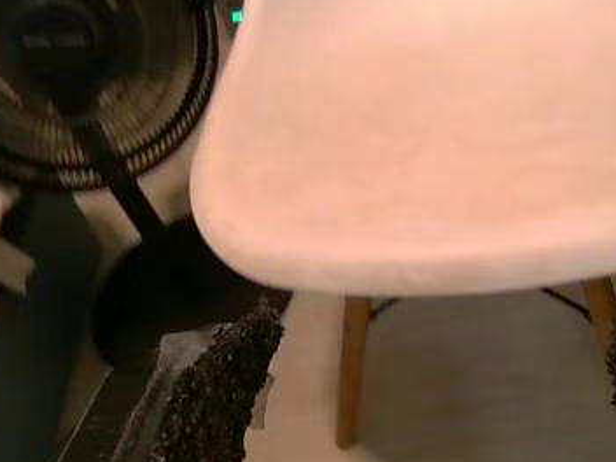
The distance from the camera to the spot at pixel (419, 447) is 865 mm.
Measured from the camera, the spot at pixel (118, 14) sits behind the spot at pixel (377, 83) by 126 mm.
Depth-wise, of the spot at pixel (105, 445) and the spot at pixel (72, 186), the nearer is the spot at pixel (105, 445).
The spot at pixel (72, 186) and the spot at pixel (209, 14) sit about 260 mm from each other.
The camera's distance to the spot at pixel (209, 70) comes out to 840 mm.
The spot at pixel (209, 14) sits 818 mm from the camera.
